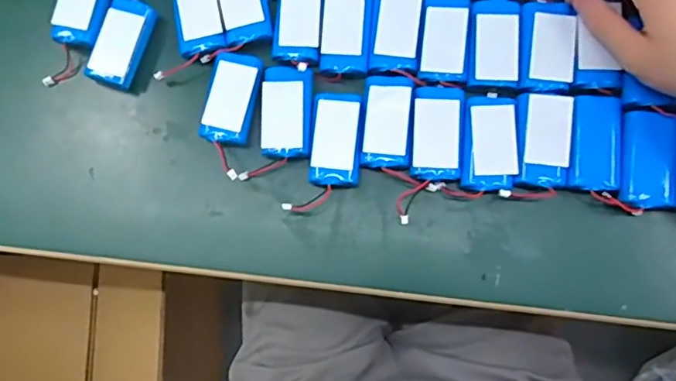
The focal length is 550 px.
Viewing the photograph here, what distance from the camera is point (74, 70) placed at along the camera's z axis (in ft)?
1.445

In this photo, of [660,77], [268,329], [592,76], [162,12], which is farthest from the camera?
[268,329]

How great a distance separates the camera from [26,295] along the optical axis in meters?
0.657

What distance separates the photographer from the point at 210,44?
0.421 meters

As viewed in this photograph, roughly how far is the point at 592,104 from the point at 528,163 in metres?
0.064

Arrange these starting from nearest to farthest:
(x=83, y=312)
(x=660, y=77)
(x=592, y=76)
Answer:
1. (x=660, y=77)
2. (x=592, y=76)
3. (x=83, y=312)

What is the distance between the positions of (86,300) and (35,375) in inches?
4.14

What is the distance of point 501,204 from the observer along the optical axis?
406mm

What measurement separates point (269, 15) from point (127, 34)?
0.360 ft

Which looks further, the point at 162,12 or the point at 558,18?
the point at 162,12

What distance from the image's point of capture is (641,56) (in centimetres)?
36.1

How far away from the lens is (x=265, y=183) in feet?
1.397

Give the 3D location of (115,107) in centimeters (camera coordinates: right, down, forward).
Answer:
(-17.6, -6.6, 43.6)

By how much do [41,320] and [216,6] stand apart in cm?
45.8

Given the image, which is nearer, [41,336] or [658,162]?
[658,162]

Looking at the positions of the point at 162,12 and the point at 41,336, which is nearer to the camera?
the point at 162,12

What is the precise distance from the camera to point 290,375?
1.761ft

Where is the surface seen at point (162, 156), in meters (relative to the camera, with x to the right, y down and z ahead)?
(-0.137, -0.027, 0.430)

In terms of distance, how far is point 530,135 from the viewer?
38.8 centimetres

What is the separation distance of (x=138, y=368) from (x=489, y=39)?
48.3 centimetres

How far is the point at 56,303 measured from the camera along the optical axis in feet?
2.149

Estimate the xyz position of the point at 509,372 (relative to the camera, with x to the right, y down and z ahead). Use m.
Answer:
(0.164, 0.175, 0.529)

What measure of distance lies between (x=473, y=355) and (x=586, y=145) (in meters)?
0.253
